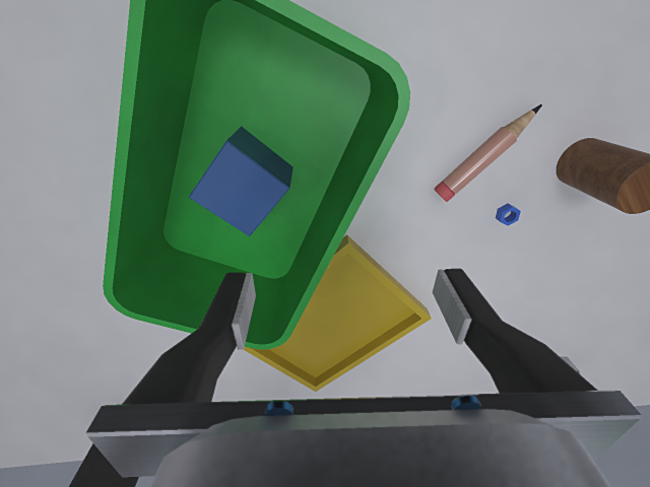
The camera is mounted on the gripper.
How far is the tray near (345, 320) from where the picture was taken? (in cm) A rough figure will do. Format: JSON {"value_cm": 33}
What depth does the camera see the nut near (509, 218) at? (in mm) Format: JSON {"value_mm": 274}
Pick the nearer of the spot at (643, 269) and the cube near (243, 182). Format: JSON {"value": "cube near (243, 182)"}
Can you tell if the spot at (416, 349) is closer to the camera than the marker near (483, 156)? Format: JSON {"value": false}
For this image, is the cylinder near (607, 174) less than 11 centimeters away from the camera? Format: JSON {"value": false}
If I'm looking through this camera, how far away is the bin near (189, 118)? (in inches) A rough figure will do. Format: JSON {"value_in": 9}
